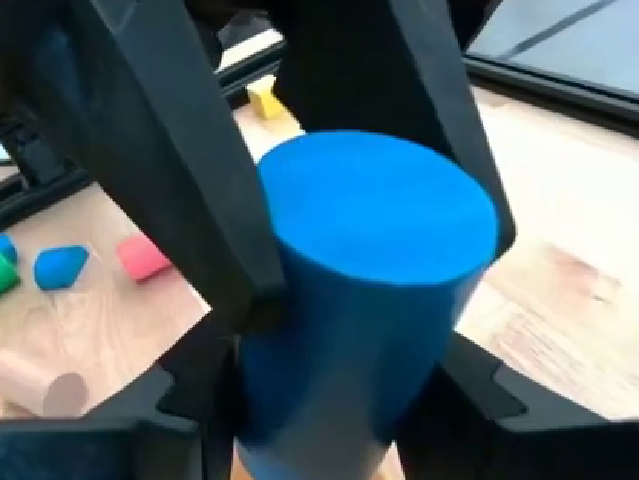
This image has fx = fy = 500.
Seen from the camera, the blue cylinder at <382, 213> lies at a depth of 55 mm.
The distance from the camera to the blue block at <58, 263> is 387 mm.
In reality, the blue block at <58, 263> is 37 mm wide.
